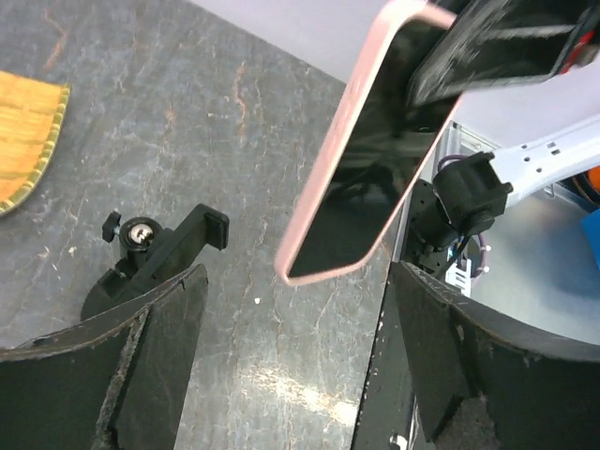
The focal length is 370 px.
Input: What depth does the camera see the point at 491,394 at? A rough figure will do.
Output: That's 7 cm.
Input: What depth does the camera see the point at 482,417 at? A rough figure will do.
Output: That's 8 cm.
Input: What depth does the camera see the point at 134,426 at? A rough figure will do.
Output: That's 9 cm.
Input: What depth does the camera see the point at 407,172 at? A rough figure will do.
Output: That's 20 cm.
